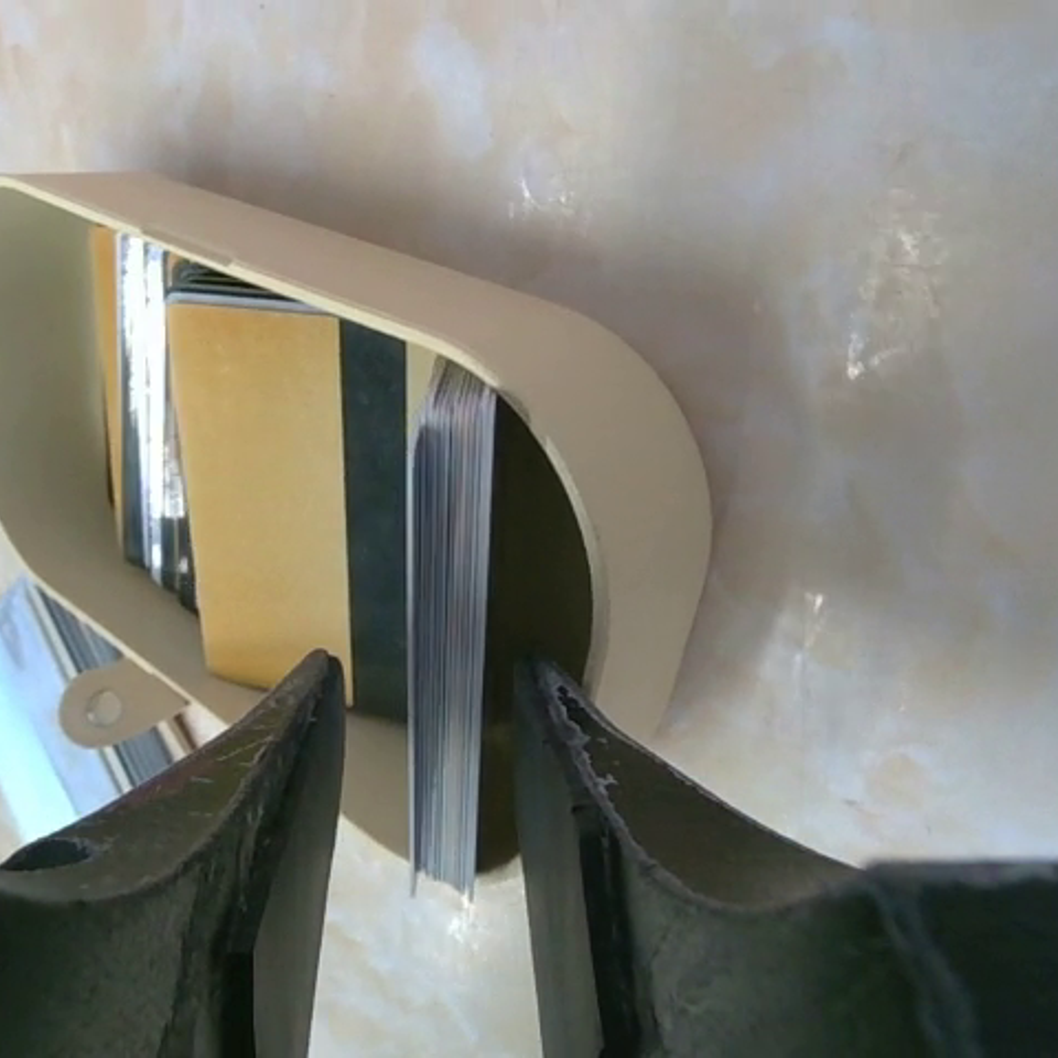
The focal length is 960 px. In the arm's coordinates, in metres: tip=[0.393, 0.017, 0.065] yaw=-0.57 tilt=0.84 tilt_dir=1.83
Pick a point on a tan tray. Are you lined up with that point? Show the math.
Tan tray: pixel (585, 391)
Going straight down, the gripper lands at: (427, 667)
Error right in the picture: about 0.016 m
Error up in the picture: about 0.042 m
Picture right, in the arm's axes = (cos(yaw), sin(yaw)) = (cos(-0.57), sin(-0.57)) = (0.842, -0.540)
Picture up, in the arm's axes = (-sin(yaw), cos(yaw)) = (0.540, 0.842)
Move = error right * picture right + error up * picture up = 0.016 * (0.842, -0.540) + 0.042 * (0.540, 0.842) = (0.036, 0.027) m
Goal = tip + move = (0.393, 0.017) + (0.036, 0.027) = (0.429, 0.044) m
Distance to move = sqrt(0.036^2 + 0.027^2) = 0.045 m
Lined up (within 0.02 m)? 0.045 >= 0.02, so no
